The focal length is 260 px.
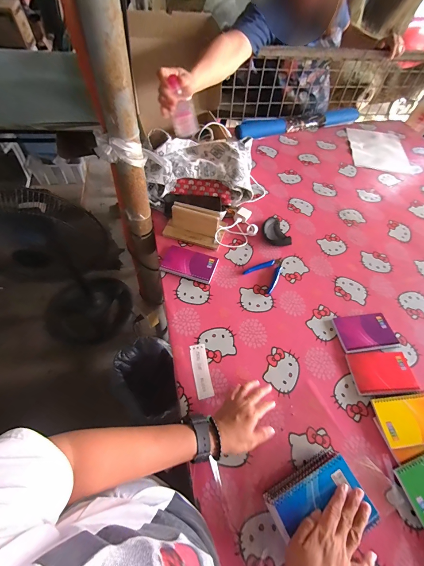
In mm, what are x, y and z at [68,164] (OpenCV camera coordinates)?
(-962, -798, 1728)

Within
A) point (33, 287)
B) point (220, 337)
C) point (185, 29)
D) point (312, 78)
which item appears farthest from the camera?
point (33, 287)

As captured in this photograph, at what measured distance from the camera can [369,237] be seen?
0.76 metres

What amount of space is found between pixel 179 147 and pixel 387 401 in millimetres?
828

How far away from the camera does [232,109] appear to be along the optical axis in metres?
1.05

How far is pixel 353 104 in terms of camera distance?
1.14 meters

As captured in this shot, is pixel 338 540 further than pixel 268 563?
No

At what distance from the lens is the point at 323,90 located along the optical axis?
1.10 metres

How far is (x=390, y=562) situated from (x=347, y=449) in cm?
14.5

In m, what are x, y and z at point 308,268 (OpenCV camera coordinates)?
(0.256, -0.039, 0.684)

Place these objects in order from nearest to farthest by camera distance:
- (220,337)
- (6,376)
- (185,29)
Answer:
(220,337) < (185,29) < (6,376)

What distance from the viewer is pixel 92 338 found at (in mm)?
1395

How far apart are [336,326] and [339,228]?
335 mm

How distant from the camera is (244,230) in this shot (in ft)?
2.47

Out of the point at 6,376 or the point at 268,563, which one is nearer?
the point at 268,563

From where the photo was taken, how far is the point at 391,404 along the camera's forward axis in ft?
1.63

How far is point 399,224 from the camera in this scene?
2.627 ft

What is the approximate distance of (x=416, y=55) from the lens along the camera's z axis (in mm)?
1052

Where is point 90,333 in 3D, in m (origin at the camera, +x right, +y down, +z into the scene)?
(-0.661, 0.274, 1.405)

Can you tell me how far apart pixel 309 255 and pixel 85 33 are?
63.1 centimetres

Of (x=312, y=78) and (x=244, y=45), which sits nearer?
(x=244, y=45)

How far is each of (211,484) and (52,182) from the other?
2.16 metres

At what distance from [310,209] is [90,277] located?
3.876ft
